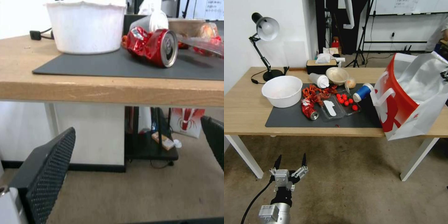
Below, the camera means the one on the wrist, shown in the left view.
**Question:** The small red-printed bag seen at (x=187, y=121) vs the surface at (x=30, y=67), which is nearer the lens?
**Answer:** The surface at (x=30, y=67).

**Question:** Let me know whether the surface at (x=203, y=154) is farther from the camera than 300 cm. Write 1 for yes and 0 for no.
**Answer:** 0

